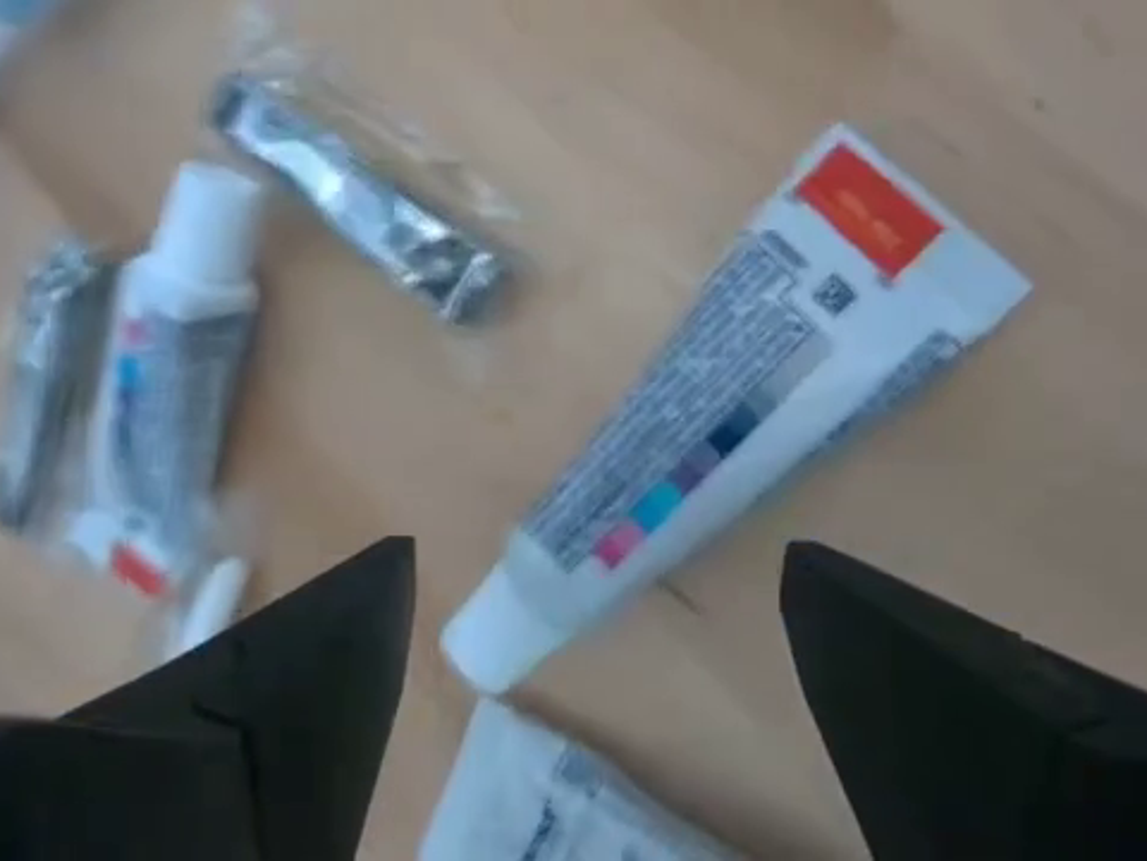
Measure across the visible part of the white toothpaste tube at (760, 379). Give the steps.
True size ~ 11.1 cm
Edges: (465, 676), (936, 204)
Apparent size = sqrt((936 - 465)**2 + (676 - 204)**2) = 667 px
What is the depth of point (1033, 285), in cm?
11.0
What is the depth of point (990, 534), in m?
0.115
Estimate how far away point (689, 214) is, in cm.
12.8
